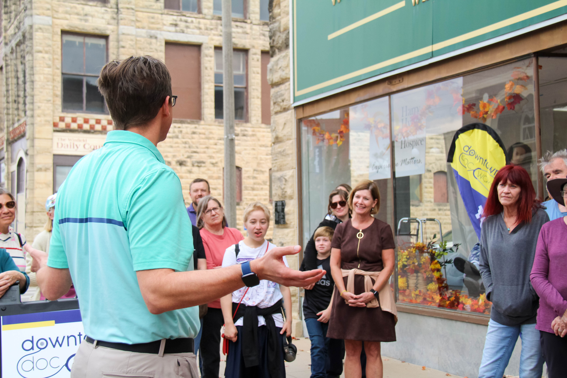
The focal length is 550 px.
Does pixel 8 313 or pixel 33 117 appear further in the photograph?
pixel 33 117

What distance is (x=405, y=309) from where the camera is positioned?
666cm

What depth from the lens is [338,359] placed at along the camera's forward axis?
573cm

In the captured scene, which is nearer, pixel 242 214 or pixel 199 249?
pixel 199 249

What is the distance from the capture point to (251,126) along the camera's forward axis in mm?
19250

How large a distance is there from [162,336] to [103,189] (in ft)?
1.72

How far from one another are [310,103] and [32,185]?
40.6 ft

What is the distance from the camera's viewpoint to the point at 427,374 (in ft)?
19.8

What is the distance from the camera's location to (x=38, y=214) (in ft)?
57.8

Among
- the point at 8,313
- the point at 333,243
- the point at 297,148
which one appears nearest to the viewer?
the point at 8,313

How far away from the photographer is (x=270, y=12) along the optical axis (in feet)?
29.7

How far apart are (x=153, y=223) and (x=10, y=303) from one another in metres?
2.77

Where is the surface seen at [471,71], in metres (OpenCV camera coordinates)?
(2.00, -1.25, 5.90)

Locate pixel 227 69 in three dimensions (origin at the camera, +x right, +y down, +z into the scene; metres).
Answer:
(-1.05, -2.23, 10.39)

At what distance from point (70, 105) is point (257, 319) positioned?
15748mm

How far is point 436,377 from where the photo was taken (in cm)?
589

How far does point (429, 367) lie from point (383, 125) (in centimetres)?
309

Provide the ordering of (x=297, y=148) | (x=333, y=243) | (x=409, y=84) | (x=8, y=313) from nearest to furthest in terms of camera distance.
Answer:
(x=8, y=313)
(x=333, y=243)
(x=409, y=84)
(x=297, y=148)

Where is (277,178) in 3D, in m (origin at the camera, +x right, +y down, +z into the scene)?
(-0.09, -0.17, 8.79)

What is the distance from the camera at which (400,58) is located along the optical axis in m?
6.62

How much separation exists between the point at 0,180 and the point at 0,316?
21389mm

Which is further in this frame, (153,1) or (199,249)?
(153,1)

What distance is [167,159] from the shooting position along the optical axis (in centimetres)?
1800
